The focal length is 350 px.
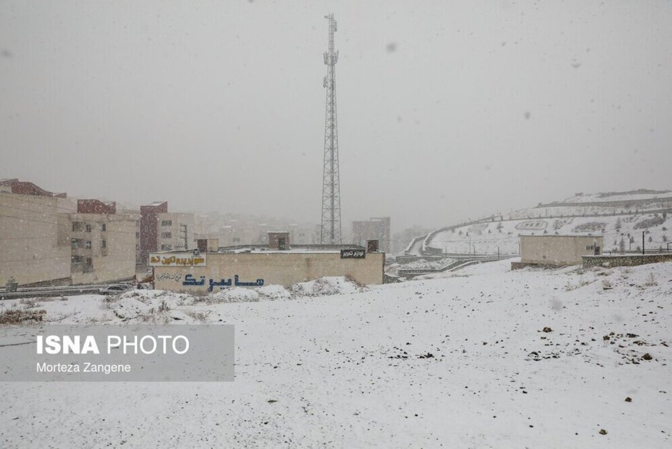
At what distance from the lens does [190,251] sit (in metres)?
34.6

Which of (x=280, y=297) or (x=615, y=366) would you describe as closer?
(x=615, y=366)

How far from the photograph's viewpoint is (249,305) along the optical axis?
2219cm

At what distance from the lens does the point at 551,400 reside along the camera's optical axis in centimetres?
771

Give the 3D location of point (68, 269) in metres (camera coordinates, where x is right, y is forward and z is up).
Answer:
(-37.59, 49.81, -6.28)

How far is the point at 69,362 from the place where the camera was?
11.0m

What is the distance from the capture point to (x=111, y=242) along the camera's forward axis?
55.4 metres

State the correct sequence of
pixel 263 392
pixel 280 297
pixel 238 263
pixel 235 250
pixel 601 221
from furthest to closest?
pixel 601 221 > pixel 235 250 > pixel 238 263 > pixel 280 297 > pixel 263 392

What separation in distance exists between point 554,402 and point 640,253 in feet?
153

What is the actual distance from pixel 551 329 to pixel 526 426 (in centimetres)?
659

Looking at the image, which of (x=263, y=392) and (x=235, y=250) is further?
(x=235, y=250)

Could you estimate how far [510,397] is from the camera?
8.08 meters

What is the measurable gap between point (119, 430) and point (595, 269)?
83.6 feet

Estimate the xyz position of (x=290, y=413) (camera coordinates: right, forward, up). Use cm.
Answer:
(-101, 784, -418)

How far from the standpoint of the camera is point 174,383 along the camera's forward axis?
9.45m

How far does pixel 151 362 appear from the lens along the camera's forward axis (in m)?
11.1

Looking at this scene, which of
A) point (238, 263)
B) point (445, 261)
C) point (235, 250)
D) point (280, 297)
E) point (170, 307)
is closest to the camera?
point (170, 307)

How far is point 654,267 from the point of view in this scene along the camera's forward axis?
1692 centimetres

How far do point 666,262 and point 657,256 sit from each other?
28.8 feet

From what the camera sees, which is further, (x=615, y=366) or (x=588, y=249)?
(x=588, y=249)

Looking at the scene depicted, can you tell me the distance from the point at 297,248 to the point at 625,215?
79569mm

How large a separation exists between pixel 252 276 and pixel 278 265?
2547 mm

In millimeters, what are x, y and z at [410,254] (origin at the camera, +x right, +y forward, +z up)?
(15432, 73188, -6208)
